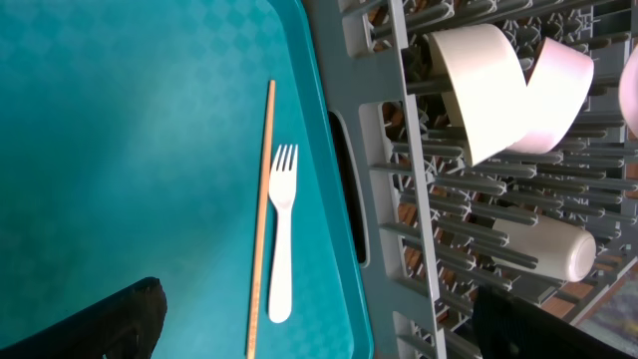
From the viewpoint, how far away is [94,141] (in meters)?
0.21

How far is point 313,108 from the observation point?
278 millimetres

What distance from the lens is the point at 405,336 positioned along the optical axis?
301mm

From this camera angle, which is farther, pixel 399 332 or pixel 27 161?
pixel 399 332

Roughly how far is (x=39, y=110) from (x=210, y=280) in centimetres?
16.3

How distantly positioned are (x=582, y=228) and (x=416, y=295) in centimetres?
22.6

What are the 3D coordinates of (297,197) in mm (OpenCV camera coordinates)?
(-20, 16, 291)

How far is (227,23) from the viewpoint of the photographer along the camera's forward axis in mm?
242

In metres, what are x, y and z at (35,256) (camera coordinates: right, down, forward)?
(-0.181, 0.049, 0.204)

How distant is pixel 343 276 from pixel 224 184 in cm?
15.3

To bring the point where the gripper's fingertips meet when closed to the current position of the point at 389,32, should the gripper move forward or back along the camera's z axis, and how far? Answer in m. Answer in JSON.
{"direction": "forward", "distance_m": 0.111}

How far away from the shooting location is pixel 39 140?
7.78 inches

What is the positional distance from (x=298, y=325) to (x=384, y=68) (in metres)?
0.24

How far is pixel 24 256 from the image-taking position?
0.661 feet

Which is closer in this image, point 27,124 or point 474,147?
point 27,124

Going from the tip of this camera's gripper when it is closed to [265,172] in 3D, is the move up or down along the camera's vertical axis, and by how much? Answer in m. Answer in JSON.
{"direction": "up", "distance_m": 0.041}

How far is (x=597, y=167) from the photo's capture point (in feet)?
1.36

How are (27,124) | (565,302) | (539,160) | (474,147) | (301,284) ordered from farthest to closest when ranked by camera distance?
(565,302), (539,160), (301,284), (474,147), (27,124)

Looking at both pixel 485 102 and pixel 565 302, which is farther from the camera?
pixel 565 302

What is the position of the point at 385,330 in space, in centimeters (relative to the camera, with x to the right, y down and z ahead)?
(6.5, 15.0, 32.3)

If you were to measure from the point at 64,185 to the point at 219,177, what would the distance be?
0.10 metres

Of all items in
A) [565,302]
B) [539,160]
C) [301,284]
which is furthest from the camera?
[565,302]

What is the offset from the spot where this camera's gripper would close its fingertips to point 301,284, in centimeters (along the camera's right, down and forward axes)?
(-1.6, 6.5, 21.1)

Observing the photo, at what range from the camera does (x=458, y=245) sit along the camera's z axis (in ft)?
1.24

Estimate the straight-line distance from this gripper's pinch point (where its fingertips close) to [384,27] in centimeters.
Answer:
18.0

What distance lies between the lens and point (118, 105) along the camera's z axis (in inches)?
8.47

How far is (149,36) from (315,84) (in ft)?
0.41
